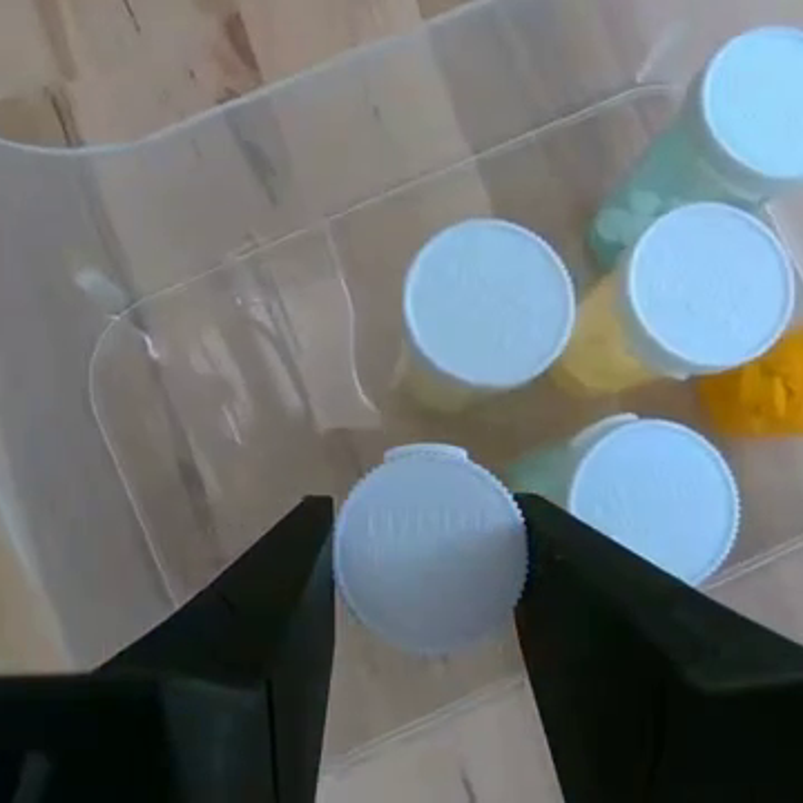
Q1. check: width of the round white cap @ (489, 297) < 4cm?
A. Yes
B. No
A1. A.

